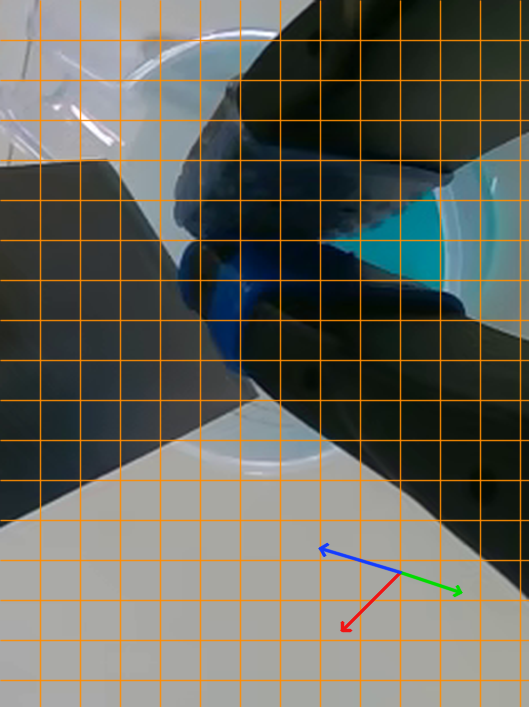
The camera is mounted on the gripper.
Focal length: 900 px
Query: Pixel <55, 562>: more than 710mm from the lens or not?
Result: no
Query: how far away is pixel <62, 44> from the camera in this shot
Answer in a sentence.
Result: Pixel <62, 44> appears at a camera distance of 295mm.
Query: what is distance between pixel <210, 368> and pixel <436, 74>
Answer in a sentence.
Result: Measured in 3D, the distance from pixel <210, 368> to pixel <436, 74> is 75mm.
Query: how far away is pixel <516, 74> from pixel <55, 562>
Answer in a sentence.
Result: distance from pixel <55, 562> to pixel <516, 74> is roughly 296mm
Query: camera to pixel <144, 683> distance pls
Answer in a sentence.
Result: Pixel <144, 683> is at a depth of 338mm.
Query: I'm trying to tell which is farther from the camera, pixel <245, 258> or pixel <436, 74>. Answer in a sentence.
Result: For pixel <245, 258> versus pixel <436, 74>, the deeper object is pixel <245, 258>.
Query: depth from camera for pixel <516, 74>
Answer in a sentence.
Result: From where the picture was taken, pixel <516, 74> is about 90mm away.
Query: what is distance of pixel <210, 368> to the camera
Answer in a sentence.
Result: The depth of pixel <210, 368> is 152mm.
